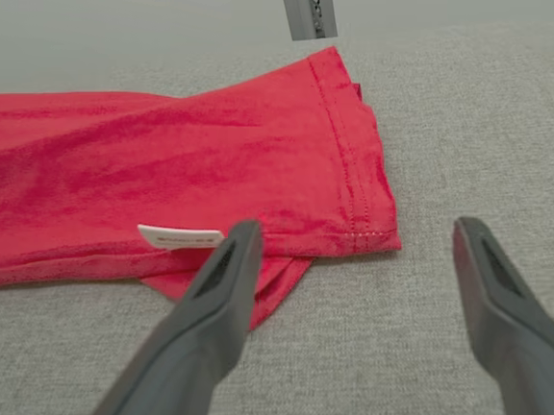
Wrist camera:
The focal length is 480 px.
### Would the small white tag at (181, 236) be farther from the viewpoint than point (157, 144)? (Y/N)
N

